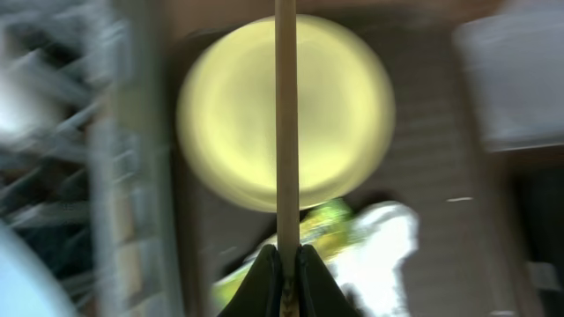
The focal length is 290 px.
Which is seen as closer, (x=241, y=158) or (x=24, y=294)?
(x=24, y=294)

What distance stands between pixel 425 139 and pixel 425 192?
0.170 feet

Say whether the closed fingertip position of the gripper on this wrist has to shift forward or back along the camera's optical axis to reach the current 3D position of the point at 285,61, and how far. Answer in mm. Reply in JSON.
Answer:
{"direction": "forward", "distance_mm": 23}

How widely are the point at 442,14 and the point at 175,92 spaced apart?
289 mm

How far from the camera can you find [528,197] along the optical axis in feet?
0.884

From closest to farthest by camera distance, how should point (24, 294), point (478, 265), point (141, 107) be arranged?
point (24, 294) → point (141, 107) → point (478, 265)

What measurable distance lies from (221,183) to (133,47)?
5.45 inches

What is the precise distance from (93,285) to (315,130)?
0.238 m

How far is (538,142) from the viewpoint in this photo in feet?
0.916

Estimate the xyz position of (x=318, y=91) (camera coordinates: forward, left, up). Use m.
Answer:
(0.284, -0.034, 0.067)

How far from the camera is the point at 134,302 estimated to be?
0.188m

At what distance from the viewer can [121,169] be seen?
205 mm

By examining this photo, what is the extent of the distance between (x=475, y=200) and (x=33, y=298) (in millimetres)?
350

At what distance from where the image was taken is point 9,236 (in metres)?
0.169

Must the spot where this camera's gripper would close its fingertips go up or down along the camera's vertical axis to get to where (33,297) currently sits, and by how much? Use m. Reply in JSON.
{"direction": "down", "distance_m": 0.048}

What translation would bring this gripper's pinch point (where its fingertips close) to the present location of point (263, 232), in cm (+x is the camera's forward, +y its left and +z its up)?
(16.9, 1.8, -3.5)

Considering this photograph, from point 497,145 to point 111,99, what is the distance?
33.7 cm

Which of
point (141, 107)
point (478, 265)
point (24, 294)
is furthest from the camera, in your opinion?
point (478, 265)

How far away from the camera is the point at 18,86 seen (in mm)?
219

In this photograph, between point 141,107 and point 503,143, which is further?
point 503,143

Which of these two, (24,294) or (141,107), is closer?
(24,294)

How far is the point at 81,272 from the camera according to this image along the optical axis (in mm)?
240

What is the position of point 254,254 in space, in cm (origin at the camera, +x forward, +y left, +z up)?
(26.2, 2.7, -8.7)

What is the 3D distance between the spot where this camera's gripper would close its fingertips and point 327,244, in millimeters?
156

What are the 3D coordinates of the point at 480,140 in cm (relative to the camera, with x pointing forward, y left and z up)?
(27.3, -19.0, 1.8)

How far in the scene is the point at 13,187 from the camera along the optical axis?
25.3 centimetres

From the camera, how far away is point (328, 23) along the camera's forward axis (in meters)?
0.298
